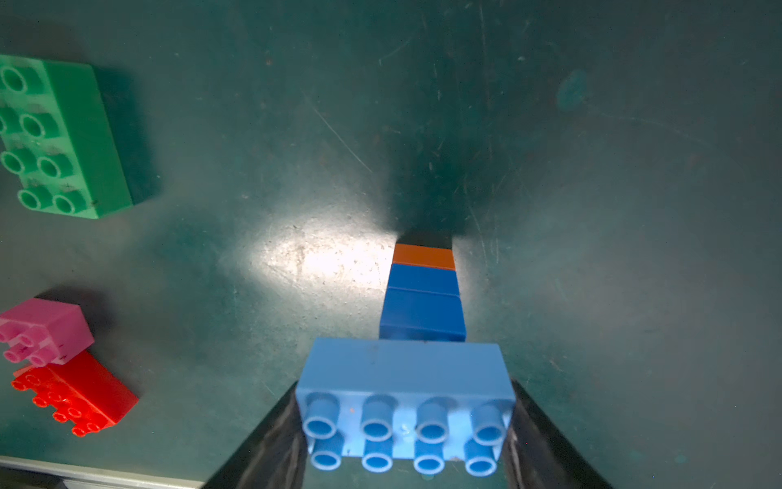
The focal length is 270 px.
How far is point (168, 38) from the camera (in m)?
0.123
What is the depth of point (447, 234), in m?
0.148
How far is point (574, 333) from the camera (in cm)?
16.7
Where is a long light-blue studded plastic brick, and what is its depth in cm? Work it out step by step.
Position in the image: (419, 401)
Endpoints: (298, 402), (511, 411)
Size in pixels = sqrt((511 - 298)**2 + (411 - 402)**2) = 213 px
Real size ~ 6.3 cm
Distance from the camera = focal length * real size / size in pixels = 270 * 6.3 / 213 = 8.0 cm
